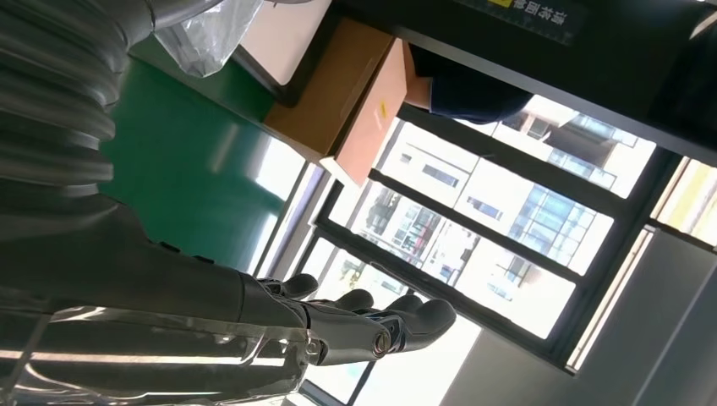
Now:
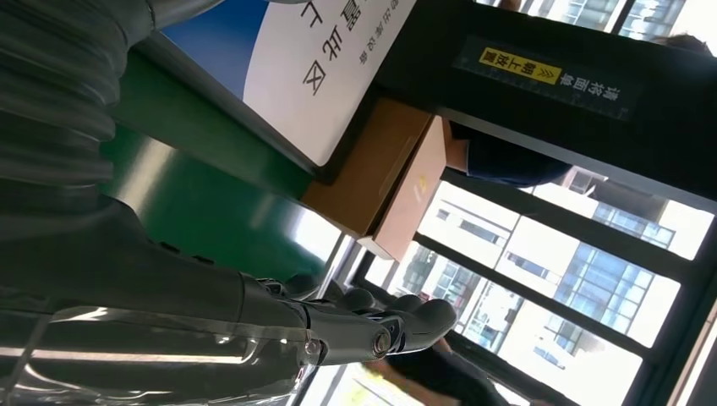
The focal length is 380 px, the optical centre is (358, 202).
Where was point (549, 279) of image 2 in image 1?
[503, 221]
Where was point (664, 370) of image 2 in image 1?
[591, 293]
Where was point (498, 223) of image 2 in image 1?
[458, 166]
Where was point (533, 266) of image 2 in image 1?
[490, 209]
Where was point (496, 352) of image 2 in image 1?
[453, 286]
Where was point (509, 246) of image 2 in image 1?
[467, 188]
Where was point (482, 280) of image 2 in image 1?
[441, 221]
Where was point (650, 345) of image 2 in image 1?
[583, 273]
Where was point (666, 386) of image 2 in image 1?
[594, 310]
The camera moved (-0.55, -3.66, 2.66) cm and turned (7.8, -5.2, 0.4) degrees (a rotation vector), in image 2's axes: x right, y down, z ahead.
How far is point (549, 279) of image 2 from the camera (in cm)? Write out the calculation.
Same point in image 1: (503, 221)
Lens distortion: small
With the camera's turn undone = (503, 221) rotated by (-7.8, 5.2, -0.4) degrees = (547, 274)
Parallax in y = 274 - 279 = -5 px, too small to triangulate
Estimated depth ≈ 204.9 cm
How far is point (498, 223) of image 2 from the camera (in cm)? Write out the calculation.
Same point in image 1: (458, 166)
Lens distortion: small
With the camera's turn undone = (458, 166) rotated by (-7.8, 5.2, -0.4) degrees = (495, 217)
Parallax in y = 217 - 223 = -6 px, too small to triangulate
Estimated depth ≈ 223.9 cm
